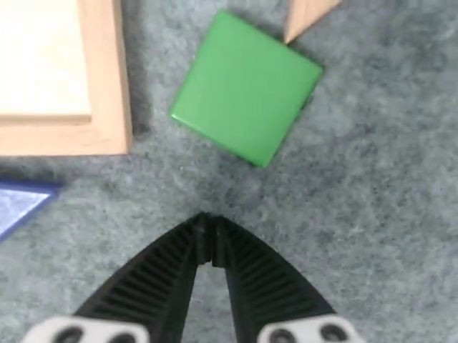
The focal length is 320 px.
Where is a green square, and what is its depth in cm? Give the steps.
Location: (247, 86)
Opposite edges: (213, 140), (272, 38)
Span in the image = √((272 - 213)² + (140 - 38)²) = 118 px
Real span ≈ 3.4 cm
Distance = focal length · real span / span in the image = 320 · 3.4 / 118 = 9.2 cm
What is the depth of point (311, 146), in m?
0.110
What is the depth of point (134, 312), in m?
0.080
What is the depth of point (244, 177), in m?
0.112
